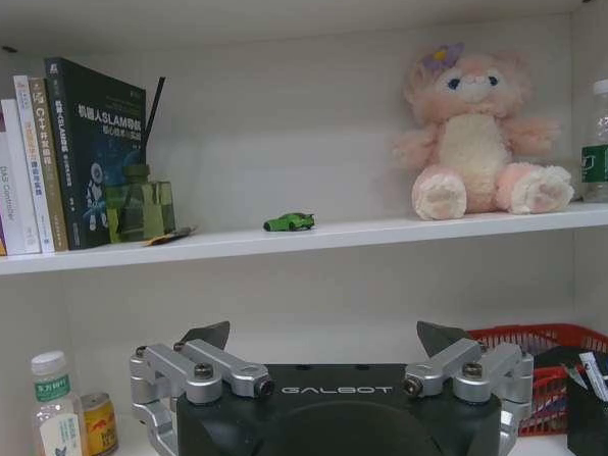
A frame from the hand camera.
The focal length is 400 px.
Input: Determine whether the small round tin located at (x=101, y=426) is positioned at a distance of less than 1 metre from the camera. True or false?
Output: True.
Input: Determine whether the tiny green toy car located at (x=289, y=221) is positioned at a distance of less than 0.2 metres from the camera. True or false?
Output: False.
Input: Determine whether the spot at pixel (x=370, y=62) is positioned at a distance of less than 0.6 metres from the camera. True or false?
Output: False.
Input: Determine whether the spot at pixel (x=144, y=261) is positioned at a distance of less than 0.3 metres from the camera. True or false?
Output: False.
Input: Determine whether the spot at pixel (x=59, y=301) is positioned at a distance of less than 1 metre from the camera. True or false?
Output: True.
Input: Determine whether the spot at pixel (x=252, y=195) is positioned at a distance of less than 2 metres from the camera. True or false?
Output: True.
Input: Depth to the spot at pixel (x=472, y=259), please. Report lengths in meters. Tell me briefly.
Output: Maybe 0.745 metres.
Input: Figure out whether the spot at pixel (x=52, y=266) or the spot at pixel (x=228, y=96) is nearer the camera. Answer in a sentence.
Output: That's the spot at pixel (x=52, y=266).
